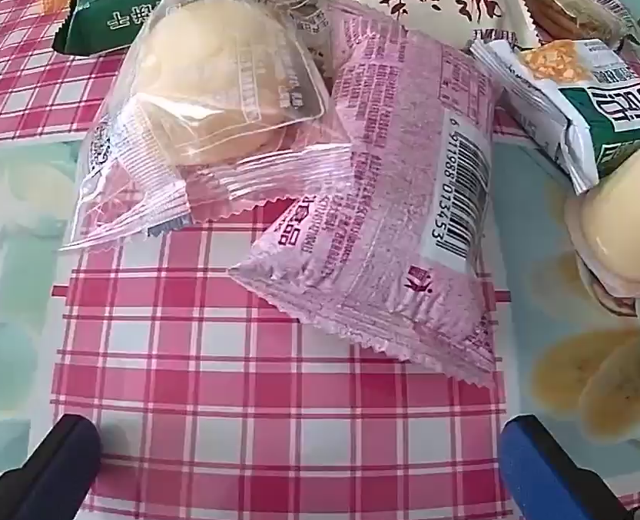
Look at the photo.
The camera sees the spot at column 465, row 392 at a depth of 115 mm.
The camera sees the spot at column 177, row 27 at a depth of 113 mm.
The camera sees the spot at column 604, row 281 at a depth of 133 mm.
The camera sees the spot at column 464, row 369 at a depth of 108 mm.
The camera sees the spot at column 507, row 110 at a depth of 159 mm.
